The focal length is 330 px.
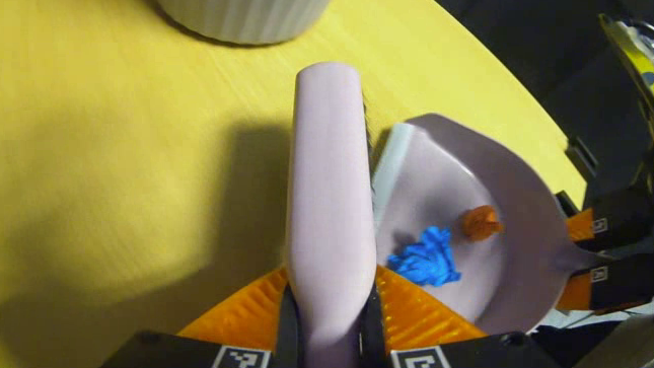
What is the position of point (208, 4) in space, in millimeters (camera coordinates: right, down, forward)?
(-90, -146, 193)

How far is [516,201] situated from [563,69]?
0.785 m

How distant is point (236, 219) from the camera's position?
0.206 meters

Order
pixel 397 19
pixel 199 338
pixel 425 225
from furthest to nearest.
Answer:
pixel 397 19, pixel 425 225, pixel 199 338

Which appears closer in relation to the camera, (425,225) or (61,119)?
(61,119)

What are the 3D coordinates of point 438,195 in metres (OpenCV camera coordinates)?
(0.094, 0.013, 0.263)

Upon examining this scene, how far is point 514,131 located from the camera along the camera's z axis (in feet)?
1.261

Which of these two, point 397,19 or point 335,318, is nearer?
point 335,318

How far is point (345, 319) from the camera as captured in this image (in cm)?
11.1

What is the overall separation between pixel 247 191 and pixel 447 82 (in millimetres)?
275

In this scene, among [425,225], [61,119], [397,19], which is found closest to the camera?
[61,119]

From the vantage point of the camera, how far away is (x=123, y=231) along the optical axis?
0.172 meters

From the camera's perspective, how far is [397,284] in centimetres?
12.8

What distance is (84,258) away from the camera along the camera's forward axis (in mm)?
156

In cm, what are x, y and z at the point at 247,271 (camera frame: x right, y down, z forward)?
(-4.9, 6.5, 19.7)

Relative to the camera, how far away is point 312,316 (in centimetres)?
11.2

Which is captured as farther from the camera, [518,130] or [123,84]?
[518,130]

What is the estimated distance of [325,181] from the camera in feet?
0.430

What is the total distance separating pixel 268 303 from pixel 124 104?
0.605 feet

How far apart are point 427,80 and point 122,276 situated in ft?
1.148

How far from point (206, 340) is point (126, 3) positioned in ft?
1.014

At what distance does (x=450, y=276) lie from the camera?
0.223m

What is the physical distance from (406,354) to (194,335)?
0.066 meters
